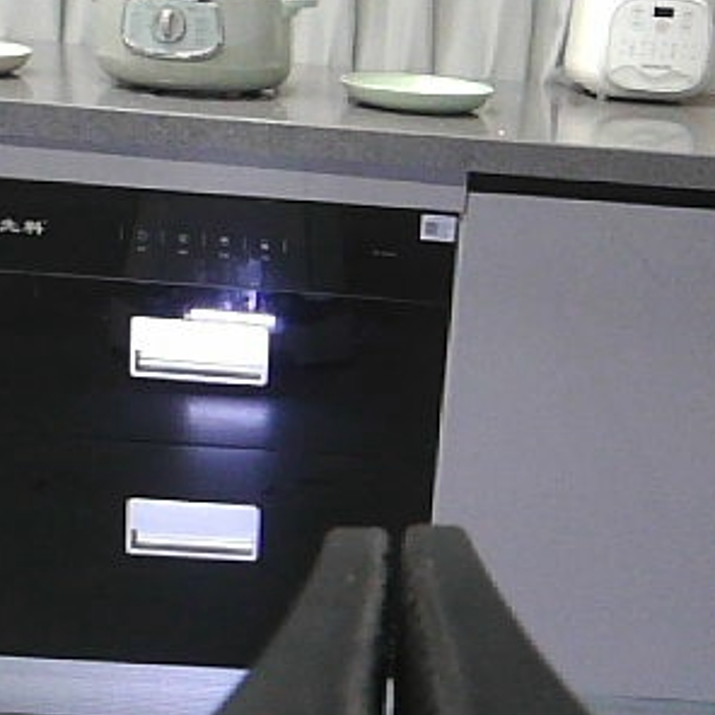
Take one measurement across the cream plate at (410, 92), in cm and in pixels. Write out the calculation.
Real size ≈ 17.8 cm
Endpoints: (349, 92), (491, 92)
Apparent size = 491 - 349 = 142 px
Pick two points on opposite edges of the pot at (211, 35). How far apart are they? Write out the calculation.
Real size ≈ 23.5 cm
Endpoints: (93, 25), (288, 42)
Apparent size = sqrt((288 - 93)^2 + (42 - 25)^2) = 196 px
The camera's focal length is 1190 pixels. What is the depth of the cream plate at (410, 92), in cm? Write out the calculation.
Depth = focal length * real size / apparent size = 1190 * 17.8 / 142 = 149.2 cm
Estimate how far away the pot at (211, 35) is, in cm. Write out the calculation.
Depth = focal length * real size / apparent size = 1190 * 23.5 / 196 = 142.7 cm
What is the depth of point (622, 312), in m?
1.41
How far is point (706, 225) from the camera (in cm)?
137.1
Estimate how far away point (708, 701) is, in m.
1.58
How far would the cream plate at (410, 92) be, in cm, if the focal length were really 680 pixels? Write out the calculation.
Depth = focal length * real size / apparent size = 680 * 17.8 / 142 = 85.2 cm
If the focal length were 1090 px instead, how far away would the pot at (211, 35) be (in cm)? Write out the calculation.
Depth = focal length * real size / apparent size = 1090 * 23.5 / 196 = 130.7 cm
